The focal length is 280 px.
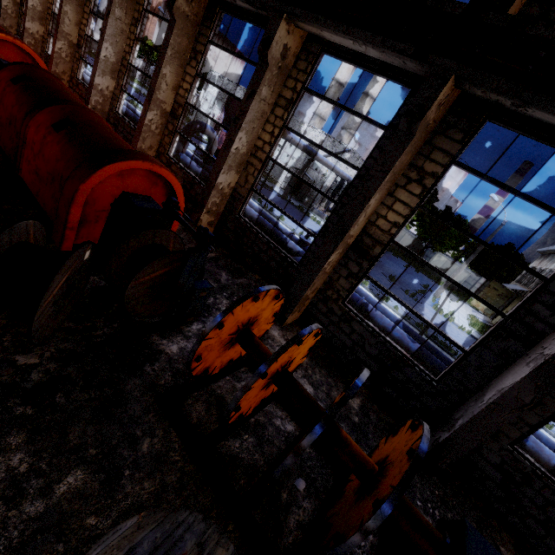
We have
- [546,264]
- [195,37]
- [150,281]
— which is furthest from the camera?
[546,264]

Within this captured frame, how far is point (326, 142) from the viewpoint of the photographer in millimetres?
31938

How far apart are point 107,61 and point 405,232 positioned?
141 feet

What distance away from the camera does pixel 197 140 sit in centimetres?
3161

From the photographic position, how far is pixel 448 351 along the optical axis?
1481 centimetres

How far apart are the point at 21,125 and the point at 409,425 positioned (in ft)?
33.9

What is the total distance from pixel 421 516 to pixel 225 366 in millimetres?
3443

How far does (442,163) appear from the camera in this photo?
605 centimetres

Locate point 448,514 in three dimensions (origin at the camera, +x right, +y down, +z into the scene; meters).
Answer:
(3.30, 4.57, 5.35)

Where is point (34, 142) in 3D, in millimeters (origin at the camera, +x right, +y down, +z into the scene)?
(-5595, -3102, 6383)

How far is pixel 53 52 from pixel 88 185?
15.1m

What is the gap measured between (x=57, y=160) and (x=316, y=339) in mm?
6425

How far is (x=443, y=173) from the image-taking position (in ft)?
19.9

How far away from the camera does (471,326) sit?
24.4m

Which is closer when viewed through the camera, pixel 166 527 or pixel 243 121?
pixel 166 527

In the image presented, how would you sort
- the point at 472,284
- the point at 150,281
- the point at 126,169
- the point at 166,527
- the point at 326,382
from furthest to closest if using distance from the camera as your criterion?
1. the point at 472,284
2. the point at 326,382
3. the point at 126,169
4. the point at 150,281
5. the point at 166,527

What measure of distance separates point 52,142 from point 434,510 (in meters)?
10.8

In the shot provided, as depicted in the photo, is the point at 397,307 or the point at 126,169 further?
the point at 397,307

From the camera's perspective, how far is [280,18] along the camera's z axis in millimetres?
6801

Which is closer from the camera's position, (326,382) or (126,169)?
(126,169)

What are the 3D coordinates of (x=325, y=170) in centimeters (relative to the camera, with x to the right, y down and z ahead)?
(559, -1243, 3222)

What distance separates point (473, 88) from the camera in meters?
5.11

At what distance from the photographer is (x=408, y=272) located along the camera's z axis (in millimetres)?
32281
